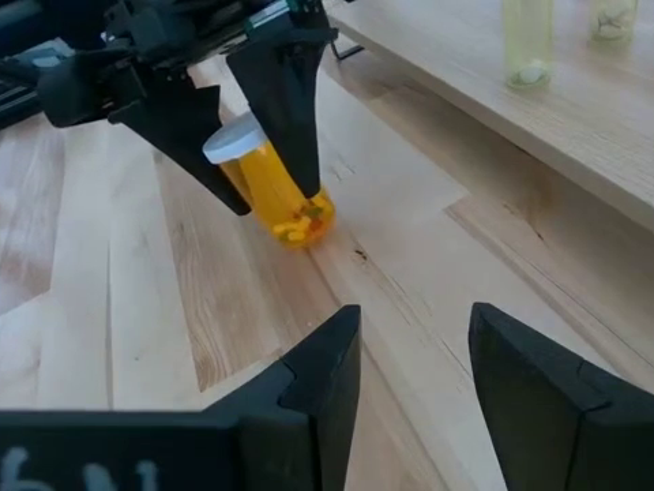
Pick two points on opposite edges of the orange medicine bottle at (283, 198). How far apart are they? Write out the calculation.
Real size: about 7.9 cm
Edges: (220, 128), (320, 238)
Size in the image = sqrt((320 - 220)^2 + (238 - 128)^2) = 149 px
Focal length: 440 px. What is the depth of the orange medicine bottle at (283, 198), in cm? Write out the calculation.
Depth = focal length * real size / size in the image = 440 * 7.9 / 149 = 23.3 cm
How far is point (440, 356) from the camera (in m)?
0.191
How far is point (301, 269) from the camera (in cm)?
25.0
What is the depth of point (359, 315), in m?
0.099
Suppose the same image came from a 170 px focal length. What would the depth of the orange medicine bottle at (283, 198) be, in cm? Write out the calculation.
Depth = focal length * real size / size in the image = 170 * 7.9 / 149 = 9.0 cm
